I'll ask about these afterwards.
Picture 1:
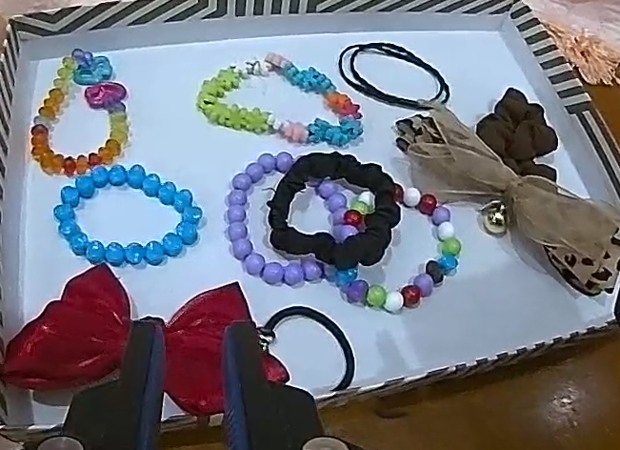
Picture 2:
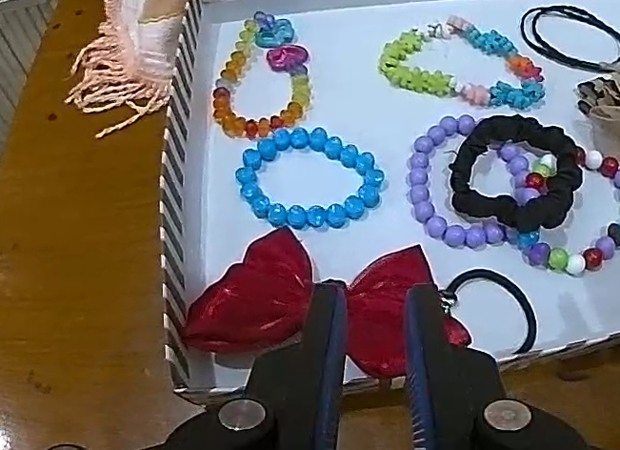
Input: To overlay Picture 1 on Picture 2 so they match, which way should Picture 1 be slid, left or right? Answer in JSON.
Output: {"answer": "right"}
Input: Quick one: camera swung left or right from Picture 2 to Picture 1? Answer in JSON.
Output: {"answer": "right"}
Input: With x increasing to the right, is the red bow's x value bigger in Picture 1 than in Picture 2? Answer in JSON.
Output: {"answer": "no"}
